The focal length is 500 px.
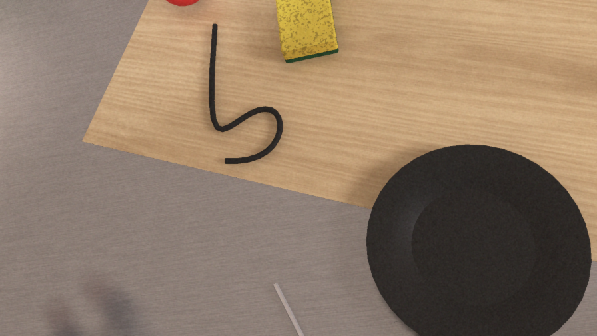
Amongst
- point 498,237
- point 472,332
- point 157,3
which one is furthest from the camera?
point 157,3

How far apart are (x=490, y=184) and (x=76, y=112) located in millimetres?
475

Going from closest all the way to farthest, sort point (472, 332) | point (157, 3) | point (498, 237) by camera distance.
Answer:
point (472, 332), point (498, 237), point (157, 3)

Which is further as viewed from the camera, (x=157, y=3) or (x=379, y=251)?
(x=157, y=3)

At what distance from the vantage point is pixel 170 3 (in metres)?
0.615

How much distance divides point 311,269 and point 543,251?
205 mm

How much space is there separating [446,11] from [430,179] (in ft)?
0.656

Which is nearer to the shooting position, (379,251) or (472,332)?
(472,332)

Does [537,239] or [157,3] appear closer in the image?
[537,239]

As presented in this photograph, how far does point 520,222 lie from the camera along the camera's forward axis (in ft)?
1.468

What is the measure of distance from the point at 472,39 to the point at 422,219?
0.676 ft

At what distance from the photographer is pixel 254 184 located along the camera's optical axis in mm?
522

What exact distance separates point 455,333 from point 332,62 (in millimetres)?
304

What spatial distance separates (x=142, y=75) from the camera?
0.606 metres

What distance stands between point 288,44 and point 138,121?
195mm

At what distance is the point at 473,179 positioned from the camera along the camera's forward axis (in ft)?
1.531

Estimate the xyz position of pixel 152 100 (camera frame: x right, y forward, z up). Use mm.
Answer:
(-171, 589, 79)

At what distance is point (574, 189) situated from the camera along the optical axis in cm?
45.2

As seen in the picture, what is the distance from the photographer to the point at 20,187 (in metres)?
0.584

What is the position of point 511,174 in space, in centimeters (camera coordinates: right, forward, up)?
(19.3, 45.6, -0.6)

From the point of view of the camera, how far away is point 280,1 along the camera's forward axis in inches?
22.44

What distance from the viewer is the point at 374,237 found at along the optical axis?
458 mm

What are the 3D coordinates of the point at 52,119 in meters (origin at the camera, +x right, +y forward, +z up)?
(-0.299, 0.611, 0.059)
